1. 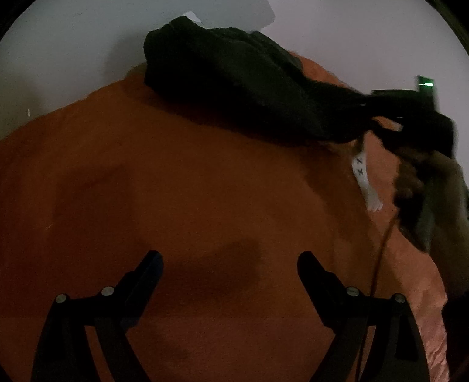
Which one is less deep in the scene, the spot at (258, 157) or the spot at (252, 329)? spot at (252, 329)
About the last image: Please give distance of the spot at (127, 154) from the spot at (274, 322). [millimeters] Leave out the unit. 231
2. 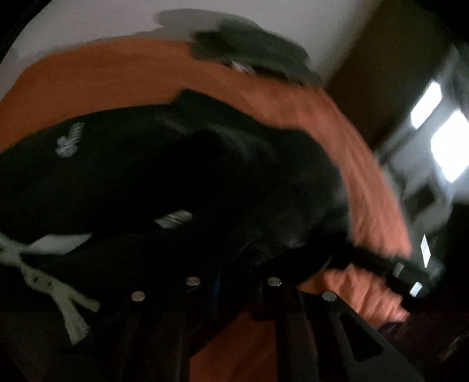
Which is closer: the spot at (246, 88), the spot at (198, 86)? spot at (198, 86)
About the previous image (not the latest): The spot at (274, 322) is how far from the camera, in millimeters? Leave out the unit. 126
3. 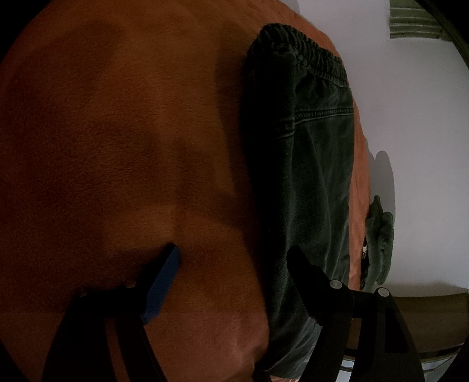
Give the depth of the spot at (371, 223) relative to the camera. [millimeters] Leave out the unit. 600
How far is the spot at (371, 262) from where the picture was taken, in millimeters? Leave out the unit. 588
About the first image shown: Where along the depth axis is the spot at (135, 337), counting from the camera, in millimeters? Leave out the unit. 94
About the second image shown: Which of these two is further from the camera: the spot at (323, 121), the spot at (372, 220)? spot at (323, 121)
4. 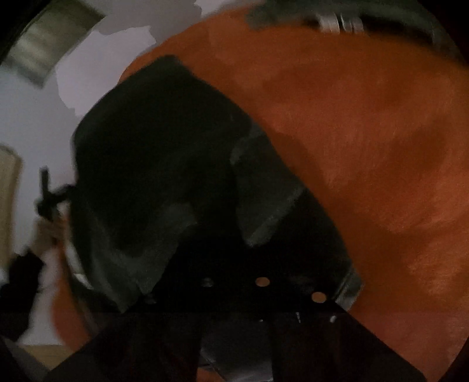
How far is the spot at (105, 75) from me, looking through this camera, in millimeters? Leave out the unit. 581
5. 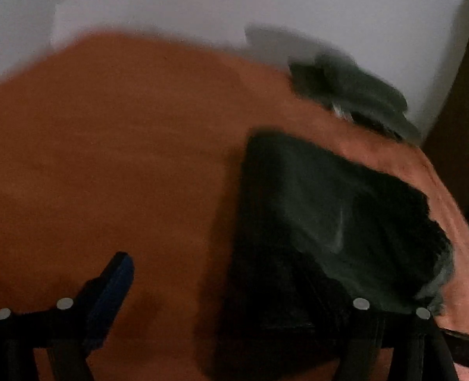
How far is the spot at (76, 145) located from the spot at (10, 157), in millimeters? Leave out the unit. 75
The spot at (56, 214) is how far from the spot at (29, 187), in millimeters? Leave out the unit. 41
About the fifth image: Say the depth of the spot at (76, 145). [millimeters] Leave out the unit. 173
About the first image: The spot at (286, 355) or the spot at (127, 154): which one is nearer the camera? spot at (286, 355)
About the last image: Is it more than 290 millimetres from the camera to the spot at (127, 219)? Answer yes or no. No.
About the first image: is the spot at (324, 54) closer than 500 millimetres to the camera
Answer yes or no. No.
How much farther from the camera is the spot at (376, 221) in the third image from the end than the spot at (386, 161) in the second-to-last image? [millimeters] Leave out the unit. 502
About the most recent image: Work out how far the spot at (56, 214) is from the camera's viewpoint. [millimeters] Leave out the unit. 136
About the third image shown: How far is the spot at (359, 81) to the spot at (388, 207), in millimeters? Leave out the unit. 729
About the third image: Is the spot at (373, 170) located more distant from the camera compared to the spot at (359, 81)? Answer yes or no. Yes.
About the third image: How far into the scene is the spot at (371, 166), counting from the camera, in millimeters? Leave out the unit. 777
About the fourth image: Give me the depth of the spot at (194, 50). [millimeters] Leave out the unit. 272
